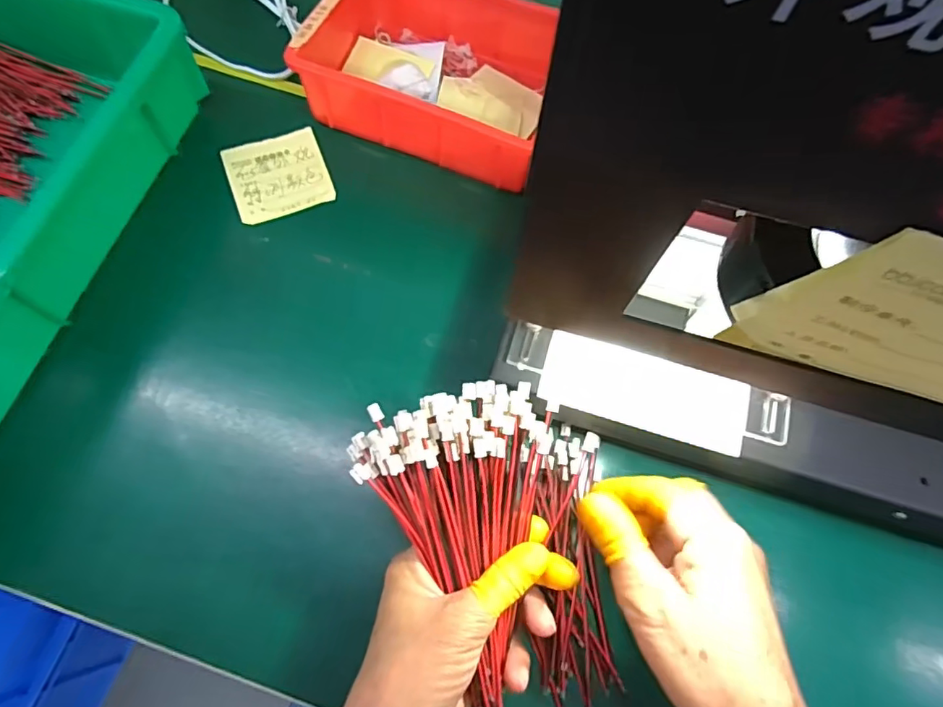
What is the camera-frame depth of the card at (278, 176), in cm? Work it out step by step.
Edge pixels: (230, 190), (325, 161)
Physical span across the view ≈ 7.7 cm
Span in the image = √((325 - 230)² + (190 - 161)²) = 99 px
Focal length ≈ 530 px
Distance = focal length × physical span / span in the image = 530 × 7.7 / 99 = 41.2 cm
